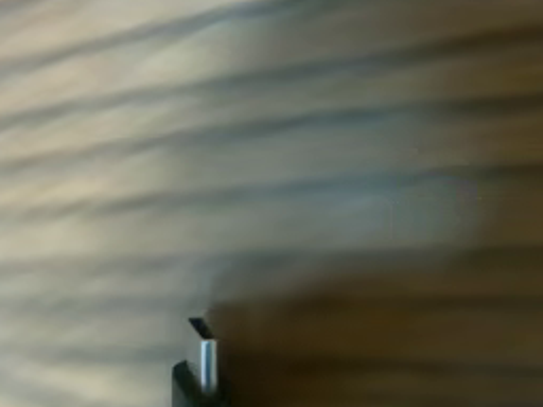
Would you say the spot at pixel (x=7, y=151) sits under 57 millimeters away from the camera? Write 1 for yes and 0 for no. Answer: 0
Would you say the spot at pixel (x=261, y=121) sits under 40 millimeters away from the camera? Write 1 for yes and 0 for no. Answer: 0
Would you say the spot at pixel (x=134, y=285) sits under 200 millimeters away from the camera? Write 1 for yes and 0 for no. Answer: 1
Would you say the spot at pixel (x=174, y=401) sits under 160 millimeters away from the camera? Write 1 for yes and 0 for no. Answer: 1
